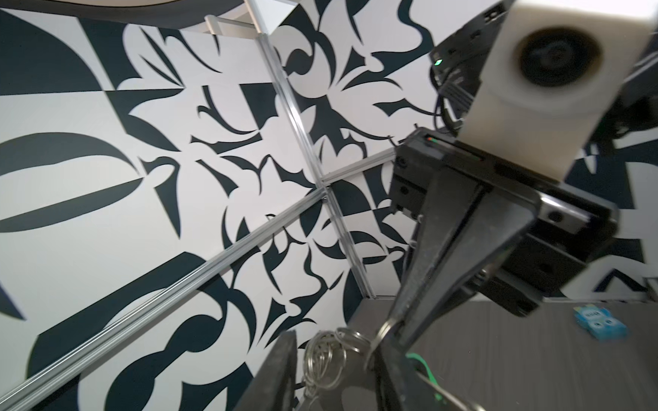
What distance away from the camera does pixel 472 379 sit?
518mm

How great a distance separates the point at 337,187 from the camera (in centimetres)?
90.5

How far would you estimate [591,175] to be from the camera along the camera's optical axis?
0.527m

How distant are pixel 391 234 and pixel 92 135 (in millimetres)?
786

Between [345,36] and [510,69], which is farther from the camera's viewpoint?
[345,36]

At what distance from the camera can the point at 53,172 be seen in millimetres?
427

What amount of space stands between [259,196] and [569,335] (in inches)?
30.64

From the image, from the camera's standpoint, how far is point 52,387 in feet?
1.216

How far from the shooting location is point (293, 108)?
0.867m

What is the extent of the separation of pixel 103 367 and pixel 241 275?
27.9 cm

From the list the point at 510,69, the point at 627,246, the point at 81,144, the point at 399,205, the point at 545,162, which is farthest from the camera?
the point at 627,246

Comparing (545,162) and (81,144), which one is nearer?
(545,162)

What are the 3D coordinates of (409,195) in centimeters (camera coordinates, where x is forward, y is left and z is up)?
(16.1, -5.2, 0.6)

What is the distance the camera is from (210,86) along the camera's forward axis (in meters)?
0.671

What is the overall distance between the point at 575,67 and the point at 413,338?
99 millimetres

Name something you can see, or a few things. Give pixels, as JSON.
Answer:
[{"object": "green key", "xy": [421, 362]}]

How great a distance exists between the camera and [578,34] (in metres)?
0.065

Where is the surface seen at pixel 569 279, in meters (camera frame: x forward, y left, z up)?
(0.119, -0.116, -0.033)
